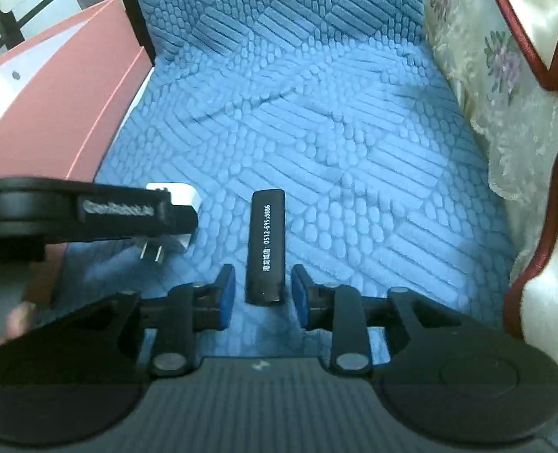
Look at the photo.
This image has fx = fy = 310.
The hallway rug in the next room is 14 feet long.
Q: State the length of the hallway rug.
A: 14 feet
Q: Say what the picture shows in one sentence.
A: A black gripper is positioned around a small, narrow black object with pale lettering on a blue textured cloth.
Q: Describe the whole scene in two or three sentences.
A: A small black object with pale markings lies on a blue patterned cloth, between the tips of a black gripper. On the left are a pink box and a small white object partly hidden behind a blurry dark part with writing on it. On the right is pale floral fabric edged with reddish-brown trim.
Q: Depth to the pink open box near (60, 97), please. Roughly is fine.
A: 21 centimeters
